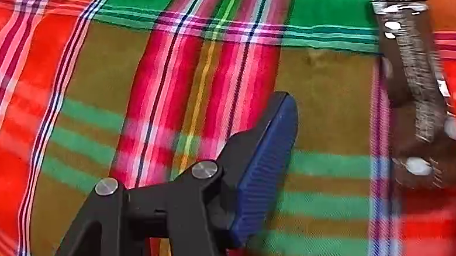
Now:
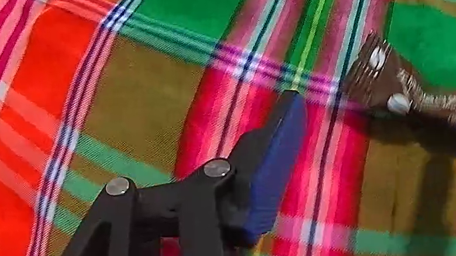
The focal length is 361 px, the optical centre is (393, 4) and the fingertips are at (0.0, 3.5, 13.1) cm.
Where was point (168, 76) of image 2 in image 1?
[125, 42]
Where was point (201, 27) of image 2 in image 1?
[151, 4]
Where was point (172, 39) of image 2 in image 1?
[129, 16]
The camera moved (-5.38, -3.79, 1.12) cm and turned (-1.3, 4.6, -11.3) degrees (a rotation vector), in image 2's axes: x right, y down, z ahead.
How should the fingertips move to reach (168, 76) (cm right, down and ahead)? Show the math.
Same point in image 1: (125, 42)
Lens distortion: too large to triangulate
Depth by eye ≈ 11.3 cm
Right of the camera ≈ -8.4 cm
Down from the camera ≈ 2.7 cm
Offset = (right, down, depth) - fingertips = (-8.4, 2.7, 11.3) - (0.0, 3.5, 13.1) = (-8.4, -0.8, -1.8) cm
Between the fingers? no
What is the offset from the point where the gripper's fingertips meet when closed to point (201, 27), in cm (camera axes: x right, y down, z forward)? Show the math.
Same point in image 1: (151, 4)
Lens distortion: too large to triangulate
Depth by eye ≈ 13.0 cm
Right of the camera ≈ -7.7 cm
Down from the camera ≈ 0.9 cm
Offset = (right, down, depth) - fingertips = (-7.7, 0.9, 13.0) - (0.0, 3.5, 13.1) = (-7.7, -2.6, -0.1) cm
Between the fingers? no
